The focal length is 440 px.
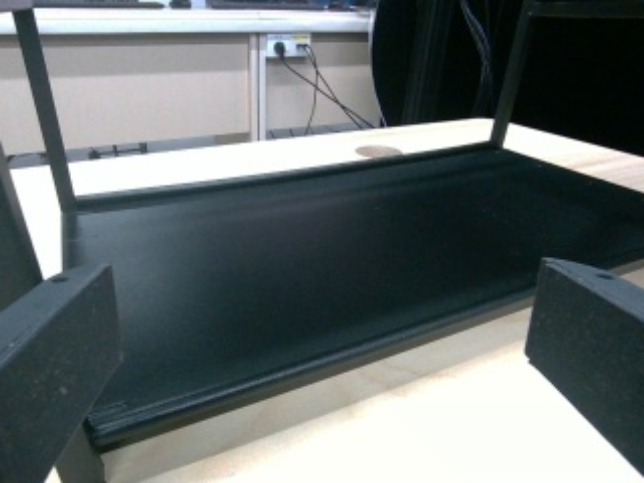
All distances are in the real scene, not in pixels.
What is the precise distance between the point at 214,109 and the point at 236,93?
8.7 cm

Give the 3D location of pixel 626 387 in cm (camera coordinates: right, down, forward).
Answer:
(4.9, 2.3, 7.4)

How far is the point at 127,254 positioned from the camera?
29.2cm

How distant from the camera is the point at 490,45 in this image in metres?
1.260

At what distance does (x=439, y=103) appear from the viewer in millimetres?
1374

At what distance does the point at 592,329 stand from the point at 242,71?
1408 millimetres

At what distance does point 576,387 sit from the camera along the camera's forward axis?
0.084 m

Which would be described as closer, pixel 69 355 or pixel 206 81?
pixel 69 355

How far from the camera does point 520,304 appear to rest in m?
0.275

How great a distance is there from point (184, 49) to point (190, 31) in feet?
0.178

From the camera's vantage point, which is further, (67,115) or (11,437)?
(67,115)

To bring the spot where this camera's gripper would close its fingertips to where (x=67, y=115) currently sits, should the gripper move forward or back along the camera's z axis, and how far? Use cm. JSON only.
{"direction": "forward", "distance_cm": 105.1}

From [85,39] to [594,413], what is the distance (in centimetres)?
135.7

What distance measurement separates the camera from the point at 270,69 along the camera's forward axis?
4.547ft

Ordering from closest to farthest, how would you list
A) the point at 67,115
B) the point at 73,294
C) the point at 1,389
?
the point at 1,389, the point at 73,294, the point at 67,115

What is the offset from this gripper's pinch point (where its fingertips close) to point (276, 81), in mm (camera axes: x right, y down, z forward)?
(-149, -527, 1298)

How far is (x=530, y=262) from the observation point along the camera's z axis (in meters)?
0.323

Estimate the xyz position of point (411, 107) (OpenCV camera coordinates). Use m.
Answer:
(0.272, -0.411, 1.370)

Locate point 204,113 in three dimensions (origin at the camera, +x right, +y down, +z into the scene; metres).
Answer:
(-0.368, -0.398, 1.338)

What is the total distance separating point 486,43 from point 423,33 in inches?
6.81

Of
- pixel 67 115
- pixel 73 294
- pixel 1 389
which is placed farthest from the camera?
pixel 67 115

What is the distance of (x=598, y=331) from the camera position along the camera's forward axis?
0.079m

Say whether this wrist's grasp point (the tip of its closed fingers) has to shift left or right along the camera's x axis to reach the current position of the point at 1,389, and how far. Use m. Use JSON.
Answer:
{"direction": "left", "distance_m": 0.042}

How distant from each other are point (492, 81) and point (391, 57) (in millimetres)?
301

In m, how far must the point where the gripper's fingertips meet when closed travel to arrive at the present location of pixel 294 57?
1.431

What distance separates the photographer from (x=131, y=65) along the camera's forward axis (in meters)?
1.185

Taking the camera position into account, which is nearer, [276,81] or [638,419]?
[638,419]
